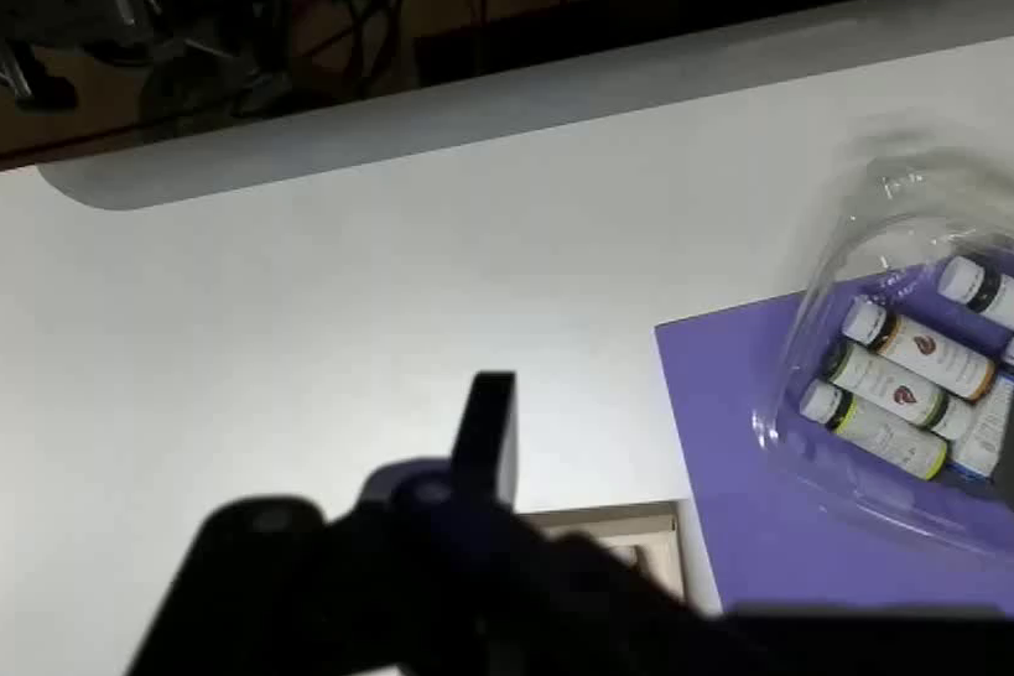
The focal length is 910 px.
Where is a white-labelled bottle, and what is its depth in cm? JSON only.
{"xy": [856, 420], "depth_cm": 47.7}
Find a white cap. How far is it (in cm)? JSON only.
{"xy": [961, 281], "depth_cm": 46.6}
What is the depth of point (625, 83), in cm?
48.4
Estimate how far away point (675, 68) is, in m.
0.482
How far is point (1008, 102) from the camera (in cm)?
47.2
